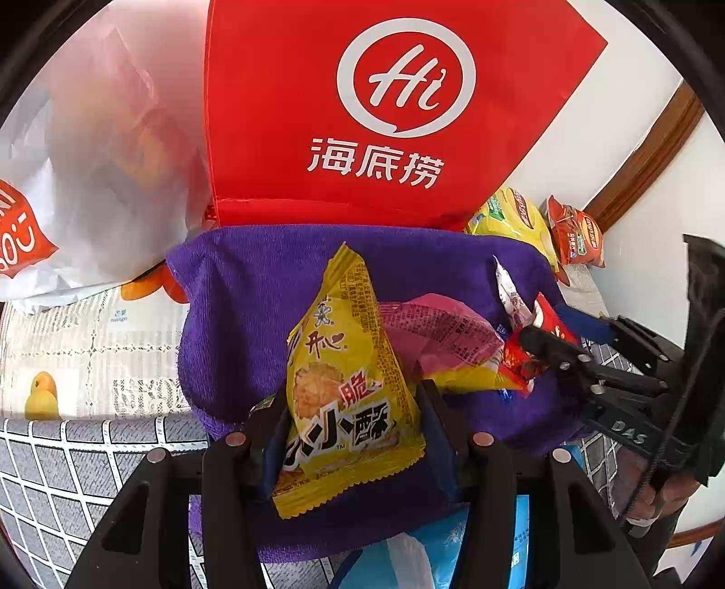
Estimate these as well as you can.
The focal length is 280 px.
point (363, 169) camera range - 17.3 cm
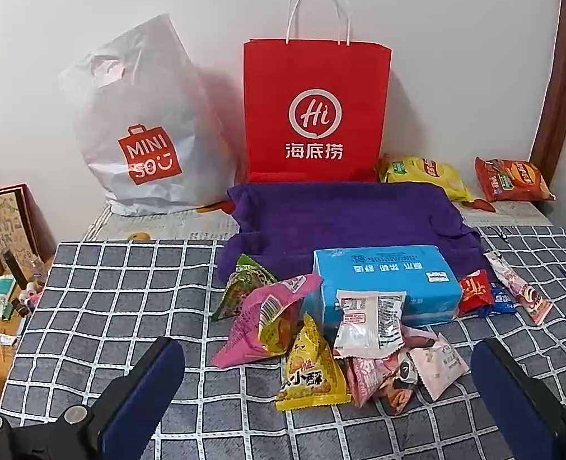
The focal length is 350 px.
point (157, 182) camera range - 53.9 cm
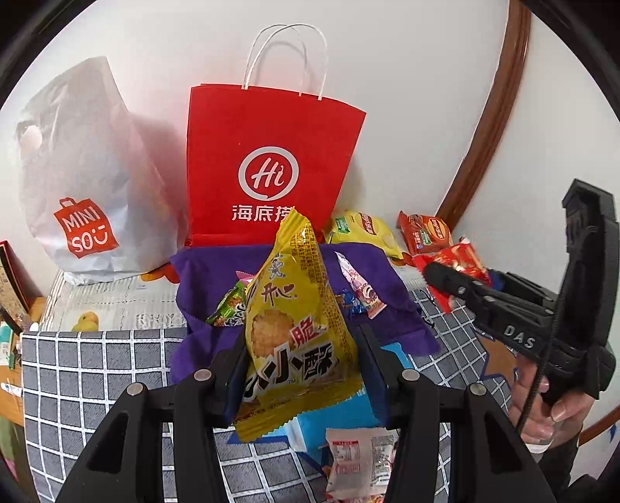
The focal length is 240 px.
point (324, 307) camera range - 9.5 cm
